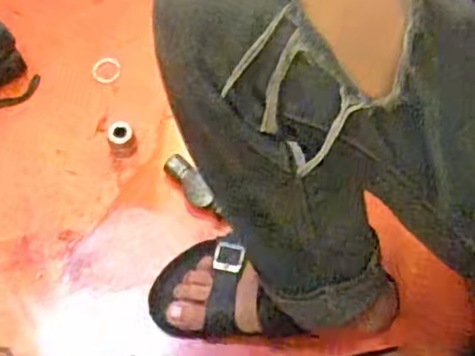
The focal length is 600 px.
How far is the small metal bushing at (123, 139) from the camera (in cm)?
76.0
